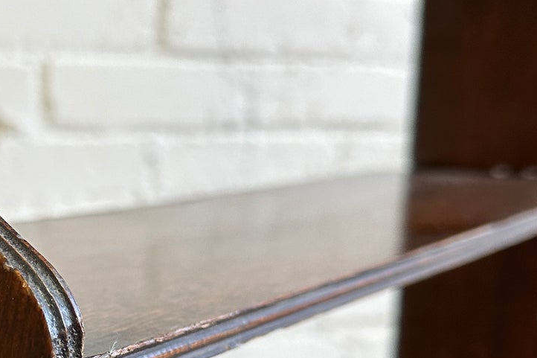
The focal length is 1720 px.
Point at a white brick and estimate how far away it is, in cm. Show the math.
Pixel: (287, 24)
Edges: (164, 18), (410, 30)
Apparent span = √((410 − 164)² + (30 − 18)²) = 246 px
Actual span ≈ 18.5 cm
Distance from the camera = focal length × actual span ÷ apparent span = 1720 × 18.5 ÷ 246 = 129.3 cm
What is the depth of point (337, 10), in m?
1.313
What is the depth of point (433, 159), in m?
1.146
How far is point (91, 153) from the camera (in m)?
1.225
